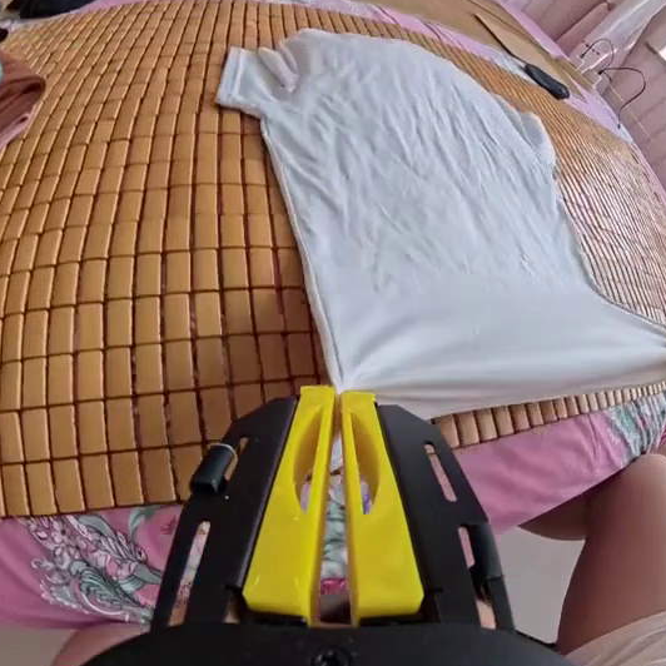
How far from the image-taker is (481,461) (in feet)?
1.00

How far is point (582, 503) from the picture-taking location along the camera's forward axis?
1.438 feet

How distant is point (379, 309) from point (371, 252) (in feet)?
0.21

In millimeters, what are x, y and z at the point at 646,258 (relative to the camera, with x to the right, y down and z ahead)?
(711, -200, 610)

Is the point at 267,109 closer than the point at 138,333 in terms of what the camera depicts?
No

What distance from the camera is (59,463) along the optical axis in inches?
8.24

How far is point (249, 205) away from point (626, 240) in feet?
2.50

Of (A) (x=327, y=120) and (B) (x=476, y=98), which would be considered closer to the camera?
(A) (x=327, y=120)

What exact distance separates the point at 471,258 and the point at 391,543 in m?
0.39

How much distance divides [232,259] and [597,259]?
1.944 ft

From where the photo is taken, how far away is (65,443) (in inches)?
8.53

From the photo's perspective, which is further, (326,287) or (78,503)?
(326,287)

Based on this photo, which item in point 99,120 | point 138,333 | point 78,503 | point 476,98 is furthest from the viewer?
point 476,98

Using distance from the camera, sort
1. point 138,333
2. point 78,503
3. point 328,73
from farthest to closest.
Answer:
point 328,73 → point 138,333 → point 78,503

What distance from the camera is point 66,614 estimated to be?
17.8 centimetres

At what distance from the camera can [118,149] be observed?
0.33m

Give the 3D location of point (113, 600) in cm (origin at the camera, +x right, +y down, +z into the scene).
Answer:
(-17.8, 20.1, 19.2)

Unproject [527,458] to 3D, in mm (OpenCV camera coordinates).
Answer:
(209, 129, 323)

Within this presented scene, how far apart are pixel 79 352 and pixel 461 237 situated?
0.41 meters

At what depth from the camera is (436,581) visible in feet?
0.18

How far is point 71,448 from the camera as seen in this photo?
21.7 cm

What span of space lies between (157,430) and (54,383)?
0.10 metres

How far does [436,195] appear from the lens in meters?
0.41
